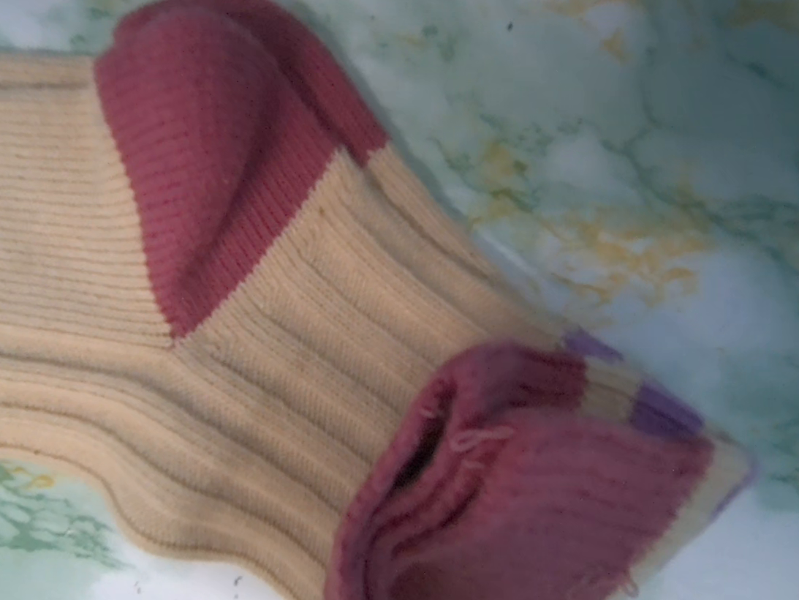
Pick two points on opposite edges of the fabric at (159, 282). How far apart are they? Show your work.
True size ≈ 10.4 cm
Edge pixels: (83, 476), (270, 2)
Size in the image = √((270 − 83)² + (476 − 2)²) = 510 px
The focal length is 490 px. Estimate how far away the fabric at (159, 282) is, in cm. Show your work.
Depth = focal length × true size / size in the image = 490 × 10.4 / 510 = 10.0 cm
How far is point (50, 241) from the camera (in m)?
0.103
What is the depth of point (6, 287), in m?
0.105
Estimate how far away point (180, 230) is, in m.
0.090
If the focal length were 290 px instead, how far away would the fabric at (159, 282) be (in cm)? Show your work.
Depth = focal length × true size / size in the image = 290 × 10.4 / 510 = 5.9 cm
